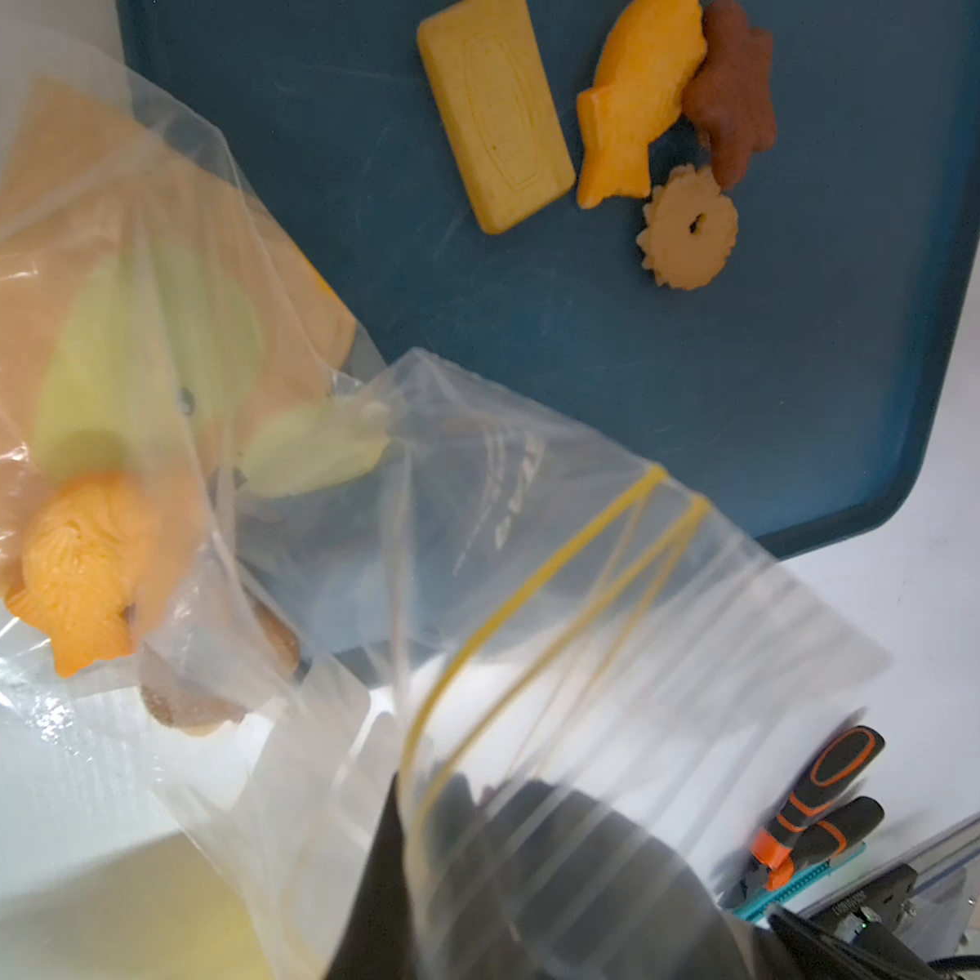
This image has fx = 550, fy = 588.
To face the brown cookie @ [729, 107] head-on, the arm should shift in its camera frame up.
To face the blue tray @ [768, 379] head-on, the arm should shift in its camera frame up.
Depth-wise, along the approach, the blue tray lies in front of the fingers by 184 millimeters.
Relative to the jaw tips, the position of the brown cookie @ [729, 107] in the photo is higher.
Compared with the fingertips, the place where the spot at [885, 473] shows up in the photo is higher.
